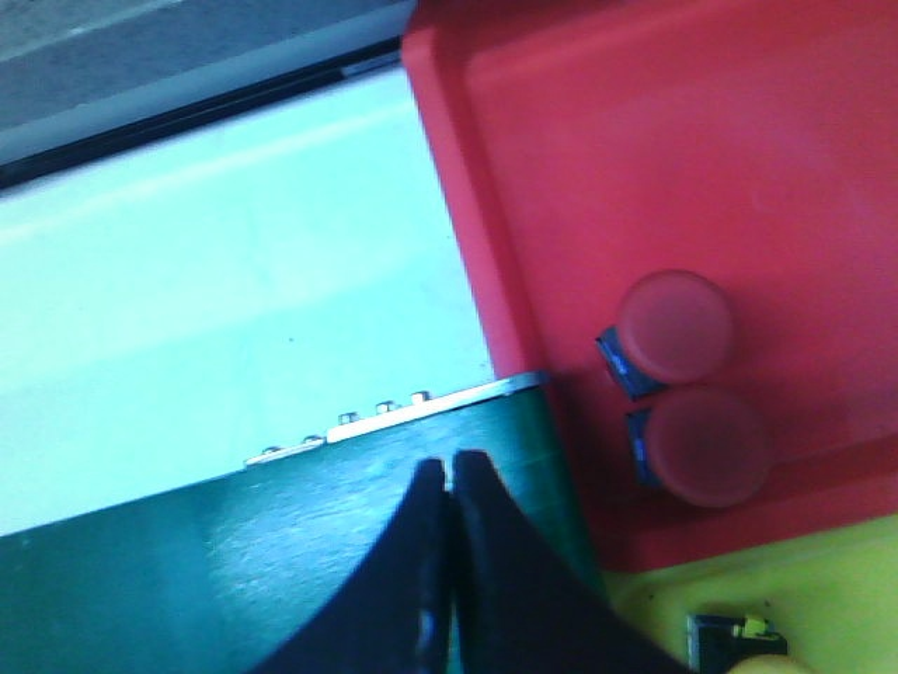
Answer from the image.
Question: Of left or right, which half of the picture lacks the red button at (675, 316)?
Answer: left

Question: If you covered the half of the photo that doesn't show the part of the red tray at (619, 141), which half would stay visible, right or left?
Answer: right

